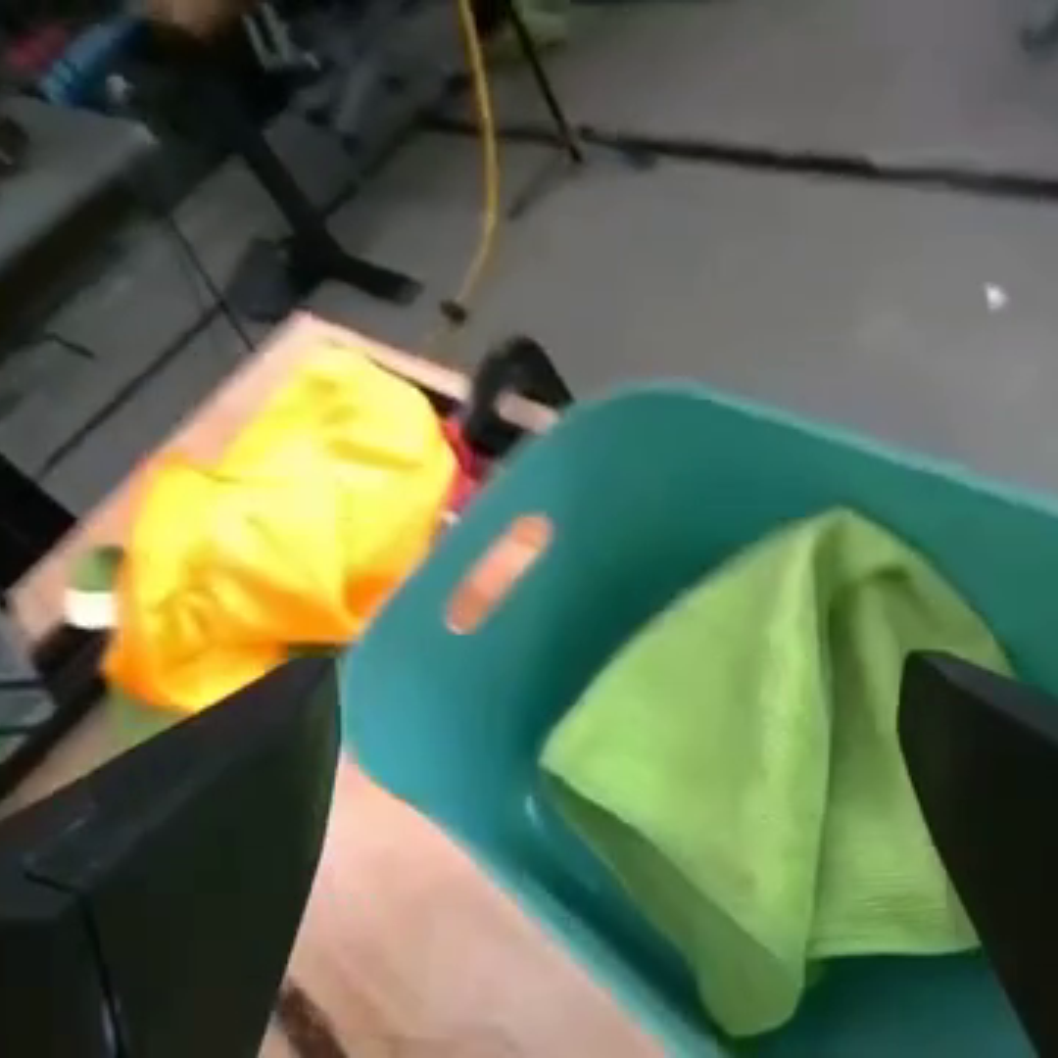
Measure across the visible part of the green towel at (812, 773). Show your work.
True span ~ 13.8 cm
Endpoints: (683, 598), (943, 950)
Span in pixels = sqrt((943 - 683)**2 + (950 - 598)**2) = 438 px
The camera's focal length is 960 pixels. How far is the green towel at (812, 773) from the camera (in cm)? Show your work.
Depth = focal length * true span / span in pixels = 960 * 13.8 / 438 = 30.2 cm
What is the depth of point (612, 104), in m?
2.749
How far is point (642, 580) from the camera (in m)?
0.425
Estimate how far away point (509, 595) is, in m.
0.402
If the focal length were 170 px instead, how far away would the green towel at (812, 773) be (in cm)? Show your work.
Depth = focal length * true span / span in pixels = 170 * 13.8 / 438 = 5.4 cm
